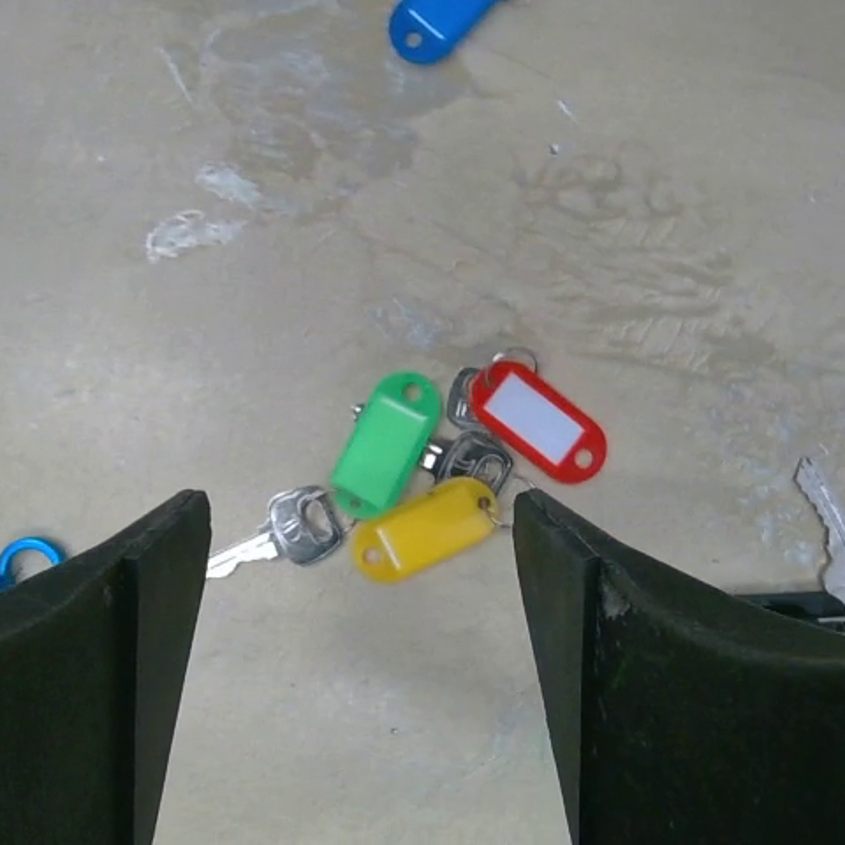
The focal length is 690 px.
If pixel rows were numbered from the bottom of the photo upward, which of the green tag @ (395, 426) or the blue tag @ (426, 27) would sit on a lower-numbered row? the green tag
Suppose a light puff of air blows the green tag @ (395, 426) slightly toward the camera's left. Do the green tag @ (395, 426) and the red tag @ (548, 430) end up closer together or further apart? further apart
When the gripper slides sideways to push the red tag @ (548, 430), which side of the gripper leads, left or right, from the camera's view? right
